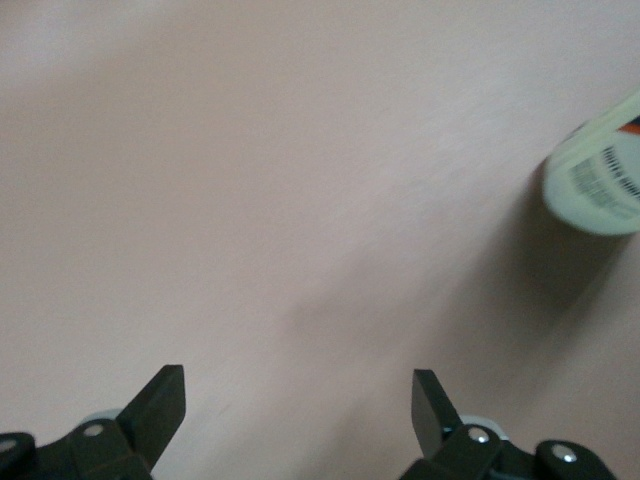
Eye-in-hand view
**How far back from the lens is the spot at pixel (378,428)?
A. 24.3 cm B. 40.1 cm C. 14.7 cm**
A

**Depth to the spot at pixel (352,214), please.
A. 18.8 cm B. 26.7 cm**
B

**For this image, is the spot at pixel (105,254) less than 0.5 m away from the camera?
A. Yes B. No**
A

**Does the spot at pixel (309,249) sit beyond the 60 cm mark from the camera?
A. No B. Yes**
A

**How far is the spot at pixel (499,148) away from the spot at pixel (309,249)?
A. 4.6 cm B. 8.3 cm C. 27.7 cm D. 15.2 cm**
D

